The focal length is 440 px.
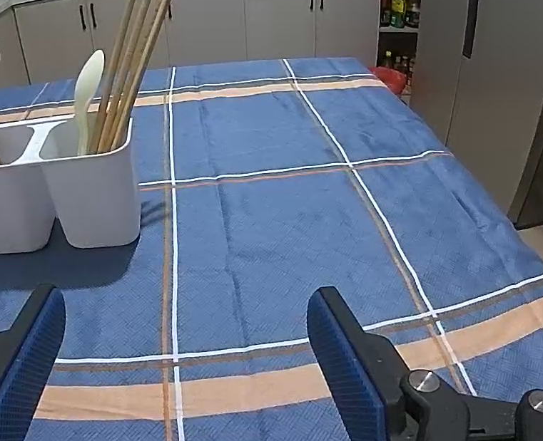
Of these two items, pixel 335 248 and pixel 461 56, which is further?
pixel 461 56

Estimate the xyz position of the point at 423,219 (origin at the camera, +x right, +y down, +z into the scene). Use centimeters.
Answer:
(14.0, 0.1, 38.6)

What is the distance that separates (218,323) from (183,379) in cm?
5.0

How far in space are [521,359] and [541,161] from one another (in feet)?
4.63

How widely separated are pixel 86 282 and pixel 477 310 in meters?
0.30

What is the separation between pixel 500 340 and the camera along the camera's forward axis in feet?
0.92

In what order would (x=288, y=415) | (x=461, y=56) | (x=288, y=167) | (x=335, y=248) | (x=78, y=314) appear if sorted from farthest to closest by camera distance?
(x=461, y=56)
(x=288, y=167)
(x=335, y=248)
(x=78, y=314)
(x=288, y=415)

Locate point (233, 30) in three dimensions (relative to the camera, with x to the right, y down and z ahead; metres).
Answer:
(-0.170, -0.971, 2.094)

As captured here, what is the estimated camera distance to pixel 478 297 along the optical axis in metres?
0.31

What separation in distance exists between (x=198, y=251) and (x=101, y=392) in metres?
0.14

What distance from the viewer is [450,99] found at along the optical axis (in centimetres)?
177.4

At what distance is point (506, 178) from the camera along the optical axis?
1.49 m

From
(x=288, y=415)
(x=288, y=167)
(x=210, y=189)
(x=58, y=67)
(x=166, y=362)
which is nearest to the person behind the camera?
(x=288, y=415)

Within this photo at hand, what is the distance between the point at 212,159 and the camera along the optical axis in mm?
458

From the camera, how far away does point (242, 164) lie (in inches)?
17.71

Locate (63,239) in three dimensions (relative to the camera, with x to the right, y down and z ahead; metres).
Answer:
(-0.179, 0.019, 0.350)

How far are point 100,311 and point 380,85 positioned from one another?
0.51 metres

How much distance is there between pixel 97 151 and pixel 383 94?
16.64 inches

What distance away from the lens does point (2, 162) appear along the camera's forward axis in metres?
0.33

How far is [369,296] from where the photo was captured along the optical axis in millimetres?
317

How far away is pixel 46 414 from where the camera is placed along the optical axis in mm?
226

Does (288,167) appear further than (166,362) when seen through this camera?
Yes
